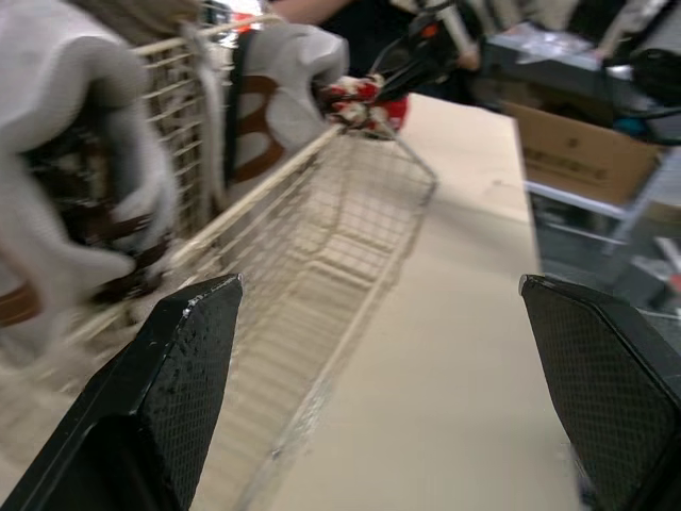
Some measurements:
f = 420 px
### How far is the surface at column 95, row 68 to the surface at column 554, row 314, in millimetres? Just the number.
118

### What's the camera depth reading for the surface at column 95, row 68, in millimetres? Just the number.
100

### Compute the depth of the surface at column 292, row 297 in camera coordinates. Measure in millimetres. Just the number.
318

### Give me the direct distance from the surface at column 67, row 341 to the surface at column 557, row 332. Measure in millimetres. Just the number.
127

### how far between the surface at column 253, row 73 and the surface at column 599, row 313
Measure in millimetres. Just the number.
204

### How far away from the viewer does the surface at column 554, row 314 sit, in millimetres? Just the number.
86

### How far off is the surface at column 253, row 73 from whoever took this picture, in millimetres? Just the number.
221

